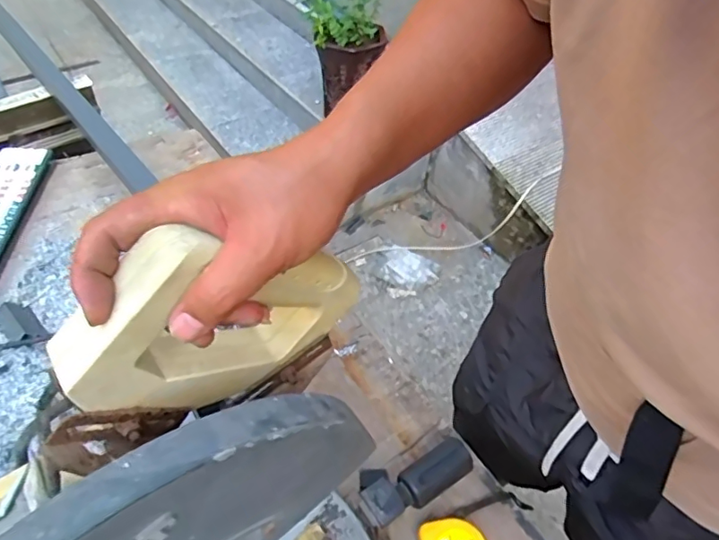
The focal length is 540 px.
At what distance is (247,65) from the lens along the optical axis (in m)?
2.34

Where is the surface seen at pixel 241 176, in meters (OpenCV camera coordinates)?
(-0.064, -0.051, 0.290)

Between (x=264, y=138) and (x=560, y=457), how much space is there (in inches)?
67.51

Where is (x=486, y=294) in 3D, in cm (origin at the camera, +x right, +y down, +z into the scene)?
(40.0, 7.4, 171.1)

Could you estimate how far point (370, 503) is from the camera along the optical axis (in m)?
0.53

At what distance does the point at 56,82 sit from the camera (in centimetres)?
97.5

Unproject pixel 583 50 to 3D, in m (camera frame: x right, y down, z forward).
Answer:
(0.117, -0.114, 0.272)

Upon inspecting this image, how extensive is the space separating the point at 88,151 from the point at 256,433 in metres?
0.94

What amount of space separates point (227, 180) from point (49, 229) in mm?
683

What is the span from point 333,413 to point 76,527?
133 millimetres

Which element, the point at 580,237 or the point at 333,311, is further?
the point at 333,311

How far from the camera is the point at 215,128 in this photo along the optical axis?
7.025 feet

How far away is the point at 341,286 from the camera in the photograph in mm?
387

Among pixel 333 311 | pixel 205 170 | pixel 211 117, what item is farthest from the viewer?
pixel 211 117

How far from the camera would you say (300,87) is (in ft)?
6.72

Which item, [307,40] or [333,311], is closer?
[333,311]

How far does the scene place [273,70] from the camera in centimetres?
213.5

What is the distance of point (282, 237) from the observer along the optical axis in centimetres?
28.9

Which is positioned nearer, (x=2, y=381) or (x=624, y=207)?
(x=624, y=207)

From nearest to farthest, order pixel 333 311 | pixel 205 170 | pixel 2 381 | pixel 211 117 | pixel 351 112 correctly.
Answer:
pixel 205 170 → pixel 351 112 → pixel 333 311 → pixel 2 381 → pixel 211 117

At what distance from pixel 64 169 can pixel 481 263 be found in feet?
4.19

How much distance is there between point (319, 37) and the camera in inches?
64.16

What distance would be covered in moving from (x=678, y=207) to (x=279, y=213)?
19.6cm
